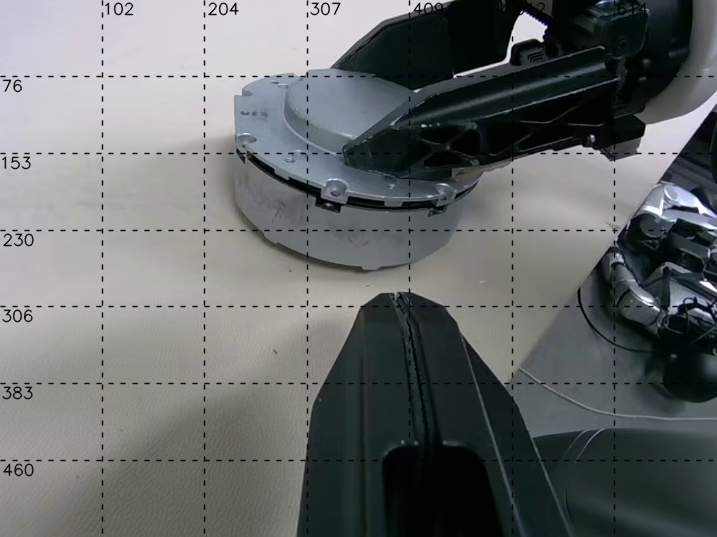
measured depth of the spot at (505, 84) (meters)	0.112
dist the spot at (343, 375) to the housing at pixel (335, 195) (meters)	0.069
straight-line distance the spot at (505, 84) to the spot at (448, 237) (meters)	0.061
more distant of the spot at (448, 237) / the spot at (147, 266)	spot at (448, 237)
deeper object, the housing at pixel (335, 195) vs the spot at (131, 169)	spot at (131, 169)
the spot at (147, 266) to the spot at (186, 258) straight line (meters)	0.012
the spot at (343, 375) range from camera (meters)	0.071
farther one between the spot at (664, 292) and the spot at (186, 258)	spot at (664, 292)
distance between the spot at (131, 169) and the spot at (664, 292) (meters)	1.048
